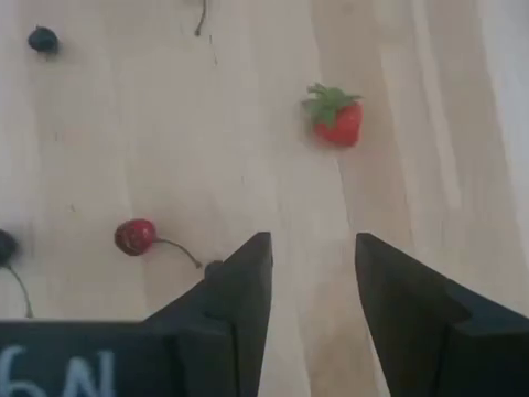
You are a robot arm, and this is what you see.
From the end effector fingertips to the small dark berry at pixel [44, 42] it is 21 cm.
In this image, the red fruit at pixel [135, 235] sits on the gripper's left.
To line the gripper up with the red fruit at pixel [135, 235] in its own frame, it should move 9 cm to the left and 4 cm down.
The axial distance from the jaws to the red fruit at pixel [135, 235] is 9 cm.
